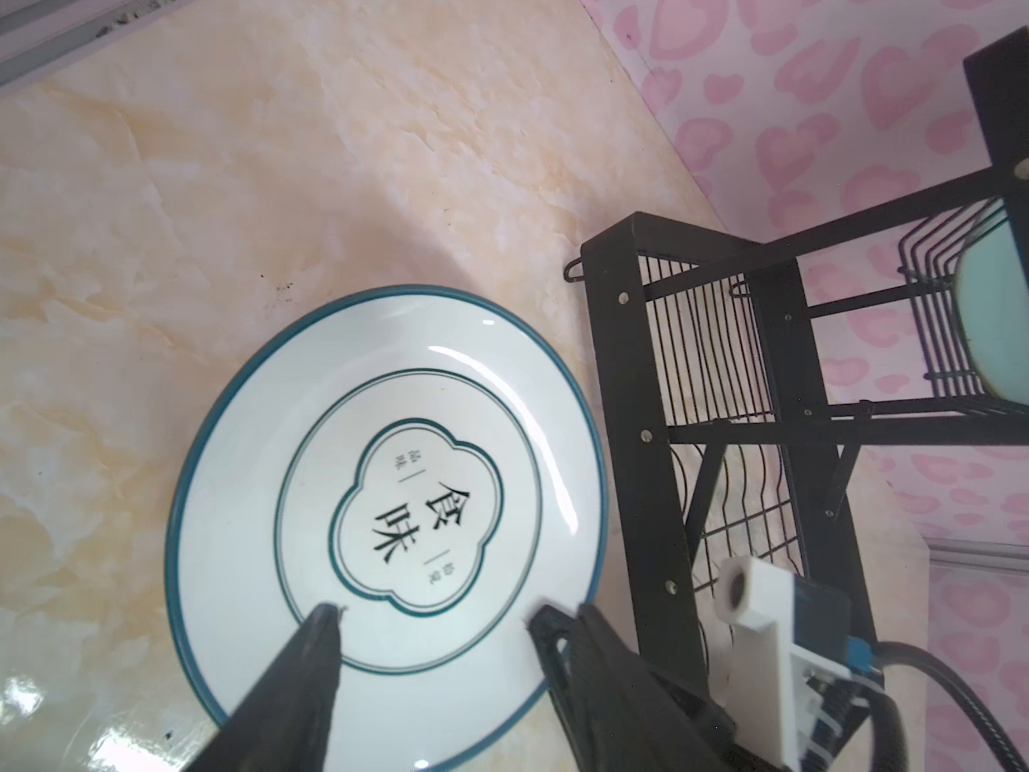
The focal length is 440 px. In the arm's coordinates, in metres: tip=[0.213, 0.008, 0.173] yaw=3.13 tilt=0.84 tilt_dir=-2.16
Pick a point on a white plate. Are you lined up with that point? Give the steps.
White plate: pixel (391, 480)
Spot straight below the gripper: (311, 557)
Gap right in the image ≈ 0.034 m
Gap up in the image ≈ 0.029 m
Image right, in the arm's axes = (cos(yaw), sin(yaw)) = (cos(3.13), sin(3.13)) = (-1.000, 0.012)
Image up, in the arm's axes = (-sin(yaw), cos(yaw)) = (-0.012, -1.000)
Move = gap right · image right + gap up · image up = 0.034 · (-1.000, 0.012) + 0.029 · (-0.012, -1.000) = (-0.034, -0.029) m
Goal = tip + move = (0.213, 0.008) + (-0.034, -0.029) = (0.179, -0.021) m
Length of the move = √((-0.034)² + (-0.029)²) = 0.045 m
Lined up (within 0.02 m)? 0.045 ≥ 0.02, so no
